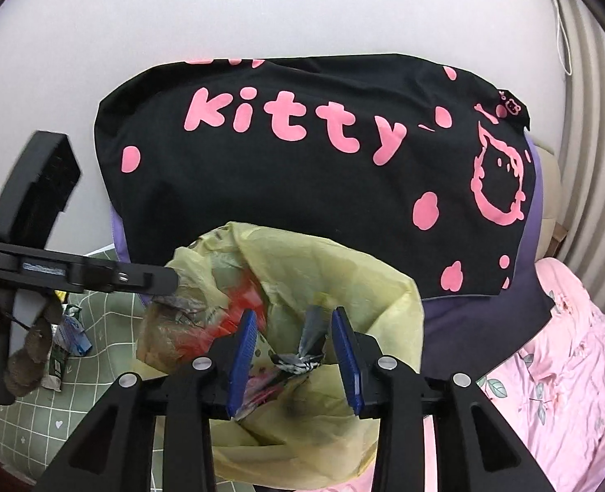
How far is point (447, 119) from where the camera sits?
0.353 m

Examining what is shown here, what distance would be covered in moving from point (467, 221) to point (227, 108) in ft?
1.474

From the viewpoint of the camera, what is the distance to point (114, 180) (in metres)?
0.264

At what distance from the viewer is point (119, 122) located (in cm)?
25.5

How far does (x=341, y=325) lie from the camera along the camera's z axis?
105 millimetres

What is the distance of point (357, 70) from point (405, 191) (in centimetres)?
21.5

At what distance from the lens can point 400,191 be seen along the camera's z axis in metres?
0.333

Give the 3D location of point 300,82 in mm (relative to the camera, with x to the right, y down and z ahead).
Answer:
(-1, -218, 288)

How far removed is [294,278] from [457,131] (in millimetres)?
390

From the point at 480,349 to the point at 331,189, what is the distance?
1.610 ft

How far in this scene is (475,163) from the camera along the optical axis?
0.377 m

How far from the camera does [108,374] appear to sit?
24.1cm

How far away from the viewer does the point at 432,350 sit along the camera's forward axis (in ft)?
1.435

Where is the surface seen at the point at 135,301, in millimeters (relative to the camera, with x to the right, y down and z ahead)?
(-247, 81, 312)

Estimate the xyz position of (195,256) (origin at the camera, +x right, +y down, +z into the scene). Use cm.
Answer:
(-10.2, 0.9, 22.9)

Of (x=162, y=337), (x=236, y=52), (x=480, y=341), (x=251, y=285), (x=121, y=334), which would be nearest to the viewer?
(x=162, y=337)

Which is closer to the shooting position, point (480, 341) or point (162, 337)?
point (162, 337)

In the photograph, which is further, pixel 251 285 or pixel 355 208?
pixel 355 208

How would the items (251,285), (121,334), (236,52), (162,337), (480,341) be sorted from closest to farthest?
(162,337) < (251,285) < (121,334) < (236,52) < (480,341)

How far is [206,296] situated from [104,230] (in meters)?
0.318

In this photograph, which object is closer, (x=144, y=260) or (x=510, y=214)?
(x=144, y=260)

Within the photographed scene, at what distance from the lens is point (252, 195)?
0.274m

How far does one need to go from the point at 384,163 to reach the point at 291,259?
19.1 centimetres
